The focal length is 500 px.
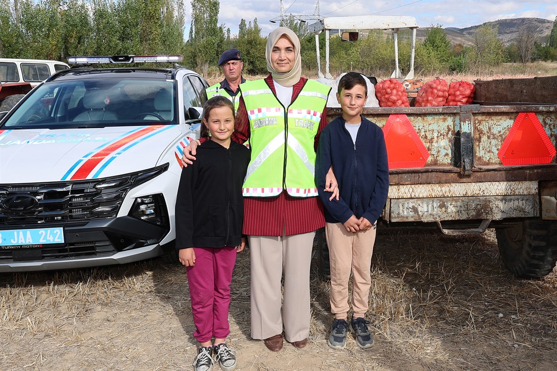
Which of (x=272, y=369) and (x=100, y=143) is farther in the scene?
(x=100, y=143)

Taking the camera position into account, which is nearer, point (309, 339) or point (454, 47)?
point (309, 339)

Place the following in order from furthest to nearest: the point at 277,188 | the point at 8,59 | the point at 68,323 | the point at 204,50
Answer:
1. the point at 204,50
2. the point at 8,59
3. the point at 68,323
4. the point at 277,188

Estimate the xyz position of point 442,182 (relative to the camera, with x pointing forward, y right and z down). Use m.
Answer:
(3.21, 1.06, -0.02)

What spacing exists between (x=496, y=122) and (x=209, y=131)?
72.0 inches

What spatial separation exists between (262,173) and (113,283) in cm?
199

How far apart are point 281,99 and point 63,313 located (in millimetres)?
2250

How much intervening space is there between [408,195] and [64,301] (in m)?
2.64

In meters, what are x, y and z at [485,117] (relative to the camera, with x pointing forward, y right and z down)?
(3.18, 1.32, -0.43)

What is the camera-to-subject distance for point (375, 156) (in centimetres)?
290

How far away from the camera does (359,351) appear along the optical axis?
3.01 metres

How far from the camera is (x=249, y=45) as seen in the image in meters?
44.6

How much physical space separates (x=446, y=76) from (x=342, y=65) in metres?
9.60

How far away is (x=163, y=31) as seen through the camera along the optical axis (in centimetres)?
2989

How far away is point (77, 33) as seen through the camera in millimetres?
25344

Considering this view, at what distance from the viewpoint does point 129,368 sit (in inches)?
113

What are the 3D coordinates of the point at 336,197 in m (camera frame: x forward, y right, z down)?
(2.86, 0.33, 0.07)

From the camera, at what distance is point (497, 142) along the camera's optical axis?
3.20 meters

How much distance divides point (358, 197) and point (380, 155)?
0.28 metres

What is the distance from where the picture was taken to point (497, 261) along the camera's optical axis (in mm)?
4469

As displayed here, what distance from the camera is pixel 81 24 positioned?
2566cm

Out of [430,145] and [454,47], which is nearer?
[430,145]

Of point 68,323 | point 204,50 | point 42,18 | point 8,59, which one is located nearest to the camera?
point 68,323
